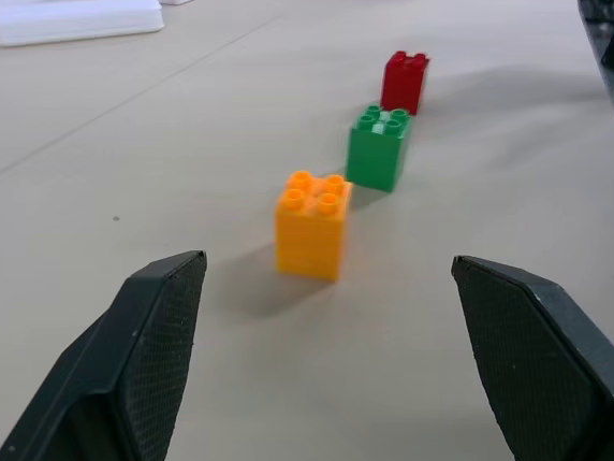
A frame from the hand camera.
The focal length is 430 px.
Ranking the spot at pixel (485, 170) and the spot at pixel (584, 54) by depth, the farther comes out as the spot at pixel (584, 54).
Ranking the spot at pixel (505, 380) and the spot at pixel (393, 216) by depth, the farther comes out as the spot at pixel (393, 216).
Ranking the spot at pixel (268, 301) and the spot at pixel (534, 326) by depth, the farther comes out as the spot at pixel (268, 301).
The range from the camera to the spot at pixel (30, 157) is 30.5 cm.
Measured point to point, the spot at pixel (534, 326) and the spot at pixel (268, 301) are 13.5 cm apart.
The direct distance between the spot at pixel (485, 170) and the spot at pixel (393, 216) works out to 8.7 cm.
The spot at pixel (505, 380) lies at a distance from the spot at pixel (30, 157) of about 34.0 cm.
